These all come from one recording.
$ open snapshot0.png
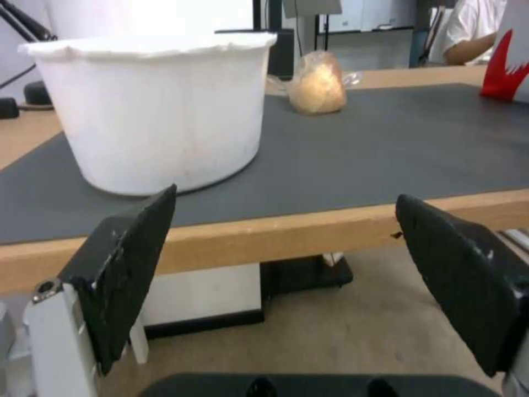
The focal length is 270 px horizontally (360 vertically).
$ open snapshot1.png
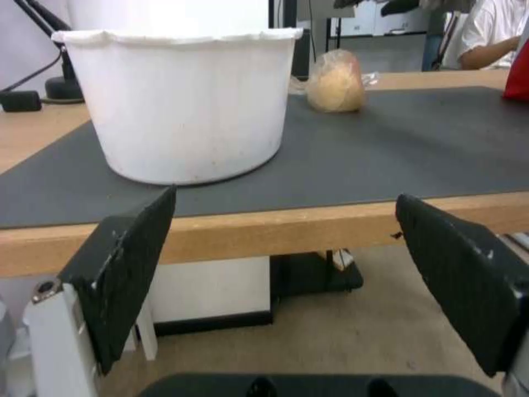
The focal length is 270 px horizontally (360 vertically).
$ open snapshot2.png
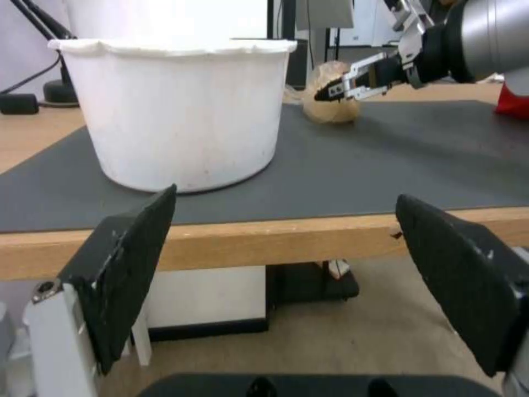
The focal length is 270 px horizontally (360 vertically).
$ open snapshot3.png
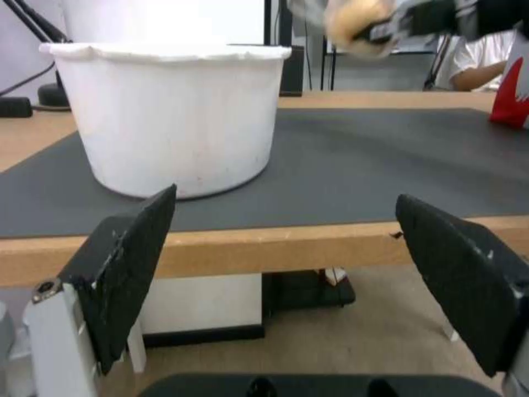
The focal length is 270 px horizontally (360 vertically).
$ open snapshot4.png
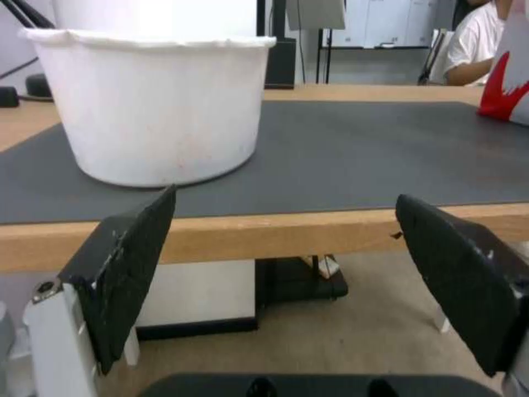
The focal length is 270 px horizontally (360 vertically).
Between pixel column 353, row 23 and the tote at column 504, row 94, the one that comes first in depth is the tote at column 504, row 94.
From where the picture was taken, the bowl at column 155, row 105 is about 20.4 cm away.
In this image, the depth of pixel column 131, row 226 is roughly 9.3 cm.
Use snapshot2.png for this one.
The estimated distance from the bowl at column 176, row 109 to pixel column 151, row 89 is 2.0 cm.
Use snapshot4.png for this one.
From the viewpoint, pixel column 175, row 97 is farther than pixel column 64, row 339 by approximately 14.3 cm.
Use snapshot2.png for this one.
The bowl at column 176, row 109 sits 20.5 cm from the camera.
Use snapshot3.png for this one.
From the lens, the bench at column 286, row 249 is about 21.3 cm away.
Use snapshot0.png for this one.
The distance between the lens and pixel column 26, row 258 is 19.6 cm.
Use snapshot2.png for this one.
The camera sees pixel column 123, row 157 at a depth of 22.8 cm.
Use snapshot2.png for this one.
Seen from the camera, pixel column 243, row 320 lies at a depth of 110.4 cm.
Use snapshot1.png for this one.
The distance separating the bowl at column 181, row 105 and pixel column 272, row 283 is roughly 98.2 cm.
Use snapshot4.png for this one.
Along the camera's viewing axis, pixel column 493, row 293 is 7.4 cm out.
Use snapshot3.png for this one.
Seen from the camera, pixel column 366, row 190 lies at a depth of 26.9 cm.
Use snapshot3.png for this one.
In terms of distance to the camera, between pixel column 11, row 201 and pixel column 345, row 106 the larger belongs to pixel column 345, row 106.
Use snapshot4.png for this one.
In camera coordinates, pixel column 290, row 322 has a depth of 116.0 cm.
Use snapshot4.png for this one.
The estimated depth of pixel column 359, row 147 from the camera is 34.9 cm.
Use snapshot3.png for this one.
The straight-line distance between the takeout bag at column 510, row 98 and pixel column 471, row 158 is 22.5 cm.
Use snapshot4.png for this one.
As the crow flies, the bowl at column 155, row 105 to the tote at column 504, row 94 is 57.4 cm.
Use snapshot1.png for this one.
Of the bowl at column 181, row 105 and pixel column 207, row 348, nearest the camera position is the bowl at column 181, row 105.
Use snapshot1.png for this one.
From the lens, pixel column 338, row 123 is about 39.1 cm away.
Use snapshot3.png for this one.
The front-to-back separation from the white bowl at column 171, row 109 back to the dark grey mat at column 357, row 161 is 13.1 cm.
